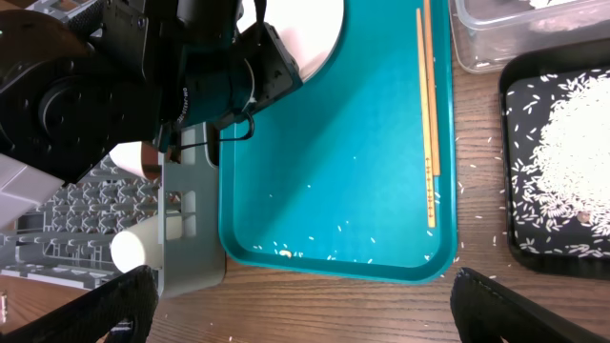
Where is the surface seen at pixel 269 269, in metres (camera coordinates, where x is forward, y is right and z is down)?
(0.416, -0.044, 0.133)

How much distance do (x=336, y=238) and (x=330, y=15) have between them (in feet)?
0.898

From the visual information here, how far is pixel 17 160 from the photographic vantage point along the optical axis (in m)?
0.140

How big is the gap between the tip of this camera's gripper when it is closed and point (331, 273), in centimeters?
27.8

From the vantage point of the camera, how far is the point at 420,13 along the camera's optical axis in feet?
1.119

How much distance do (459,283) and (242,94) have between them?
0.214 metres

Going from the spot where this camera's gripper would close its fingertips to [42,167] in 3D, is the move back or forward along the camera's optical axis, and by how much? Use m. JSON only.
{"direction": "forward", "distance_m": 0.054}

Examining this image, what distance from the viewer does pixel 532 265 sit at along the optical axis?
0.912 ft

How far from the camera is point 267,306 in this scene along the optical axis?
414mm

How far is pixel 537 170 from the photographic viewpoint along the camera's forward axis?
28.4 centimetres

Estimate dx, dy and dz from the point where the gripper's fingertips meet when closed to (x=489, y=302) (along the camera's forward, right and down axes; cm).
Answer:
(-1.8, 4.7, -0.2)

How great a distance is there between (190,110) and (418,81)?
249 mm

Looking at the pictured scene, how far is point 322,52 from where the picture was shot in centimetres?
38.4

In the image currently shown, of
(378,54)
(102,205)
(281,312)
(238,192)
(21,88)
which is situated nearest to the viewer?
(21,88)

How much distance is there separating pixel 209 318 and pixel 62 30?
420mm

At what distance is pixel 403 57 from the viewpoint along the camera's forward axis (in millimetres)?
347

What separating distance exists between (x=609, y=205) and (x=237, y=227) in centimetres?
39.8

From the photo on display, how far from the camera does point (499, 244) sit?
0.297m

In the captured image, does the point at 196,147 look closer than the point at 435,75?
No

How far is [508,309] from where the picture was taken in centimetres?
7.0

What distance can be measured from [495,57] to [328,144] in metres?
0.193

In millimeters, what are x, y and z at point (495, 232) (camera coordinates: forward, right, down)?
(300, 188, 61)

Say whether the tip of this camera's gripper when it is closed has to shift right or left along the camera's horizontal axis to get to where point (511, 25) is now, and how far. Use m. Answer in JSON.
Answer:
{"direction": "right", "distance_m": 0.154}

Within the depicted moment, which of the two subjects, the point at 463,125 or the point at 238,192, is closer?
the point at 463,125

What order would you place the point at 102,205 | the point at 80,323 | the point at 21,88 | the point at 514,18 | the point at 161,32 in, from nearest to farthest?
1. the point at 80,323
2. the point at 21,88
3. the point at 161,32
4. the point at 514,18
5. the point at 102,205

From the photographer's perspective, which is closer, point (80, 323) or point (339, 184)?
point (80, 323)

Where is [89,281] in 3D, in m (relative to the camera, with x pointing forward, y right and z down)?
(0.442, -0.308, 0.161)
